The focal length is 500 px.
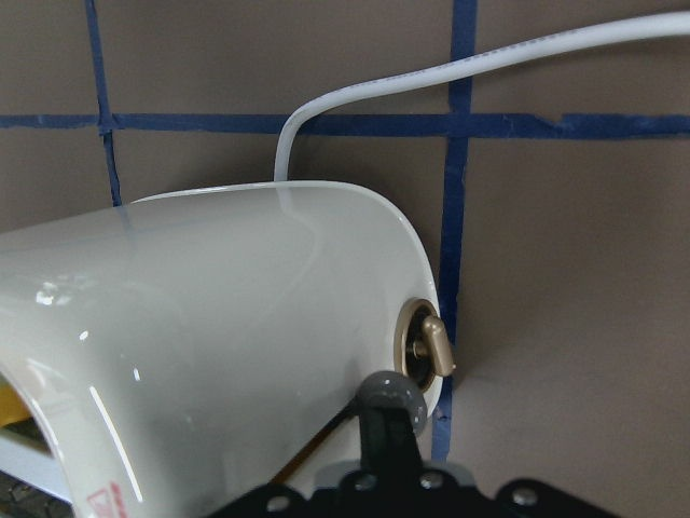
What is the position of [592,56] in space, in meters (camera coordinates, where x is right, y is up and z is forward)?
(0.089, 0.073, 0.183)

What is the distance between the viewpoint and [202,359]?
0.129 meters

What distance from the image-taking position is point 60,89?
13.63 inches

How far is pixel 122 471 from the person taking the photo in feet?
0.374

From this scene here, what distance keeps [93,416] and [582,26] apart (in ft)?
0.658

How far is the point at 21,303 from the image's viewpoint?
12.6 centimetres

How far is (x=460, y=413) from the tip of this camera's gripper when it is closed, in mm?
106

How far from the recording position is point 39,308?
0.124 m

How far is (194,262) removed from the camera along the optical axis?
14.6cm

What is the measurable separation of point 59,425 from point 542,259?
0.182 m

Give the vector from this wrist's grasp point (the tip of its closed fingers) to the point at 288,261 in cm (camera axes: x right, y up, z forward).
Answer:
(-3.1, 5.8, 0.3)

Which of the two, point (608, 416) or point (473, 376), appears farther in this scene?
point (473, 376)

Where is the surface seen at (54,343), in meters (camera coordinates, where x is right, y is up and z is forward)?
(-0.072, -0.021, 0.120)

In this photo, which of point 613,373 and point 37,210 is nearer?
point 613,373

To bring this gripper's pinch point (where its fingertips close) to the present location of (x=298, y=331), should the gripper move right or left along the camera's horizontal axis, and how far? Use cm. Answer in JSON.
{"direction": "left", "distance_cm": 2.7}

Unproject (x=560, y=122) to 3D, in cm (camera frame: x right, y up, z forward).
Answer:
(8.1, 5.2, 19.5)

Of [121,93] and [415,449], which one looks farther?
[121,93]

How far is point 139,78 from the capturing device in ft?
0.999

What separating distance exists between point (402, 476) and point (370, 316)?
0.069m

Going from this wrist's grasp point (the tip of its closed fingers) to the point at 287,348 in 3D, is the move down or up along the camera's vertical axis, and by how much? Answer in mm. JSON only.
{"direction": "up", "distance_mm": 33}

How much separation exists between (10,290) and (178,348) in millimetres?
47

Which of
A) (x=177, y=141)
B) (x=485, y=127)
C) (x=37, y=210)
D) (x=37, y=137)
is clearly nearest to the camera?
(x=485, y=127)

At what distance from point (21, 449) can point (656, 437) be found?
0.781 ft

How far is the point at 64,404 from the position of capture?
0.119 m

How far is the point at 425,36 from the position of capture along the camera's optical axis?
212 mm

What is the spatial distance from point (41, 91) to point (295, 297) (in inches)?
12.53

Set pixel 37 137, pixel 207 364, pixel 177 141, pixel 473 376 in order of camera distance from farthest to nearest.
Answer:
1. pixel 37 137
2. pixel 177 141
3. pixel 473 376
4. pixel 207 364
